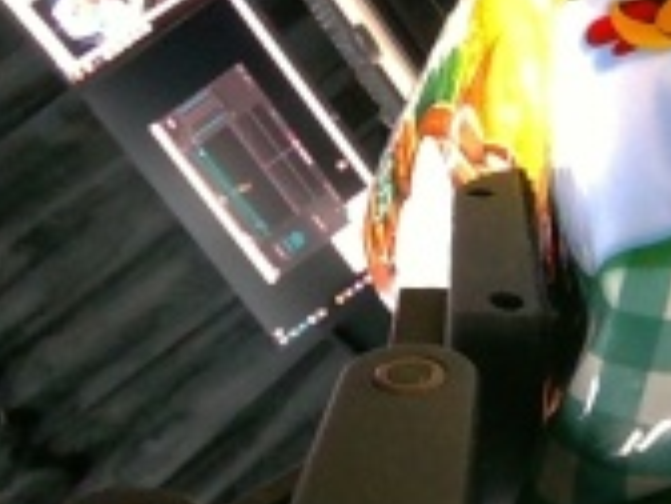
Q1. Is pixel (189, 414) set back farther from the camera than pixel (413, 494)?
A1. yes

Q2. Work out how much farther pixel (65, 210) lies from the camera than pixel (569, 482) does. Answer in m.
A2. 2.37 m

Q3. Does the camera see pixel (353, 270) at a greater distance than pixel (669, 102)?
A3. yes

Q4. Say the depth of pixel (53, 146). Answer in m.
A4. 2.42 m

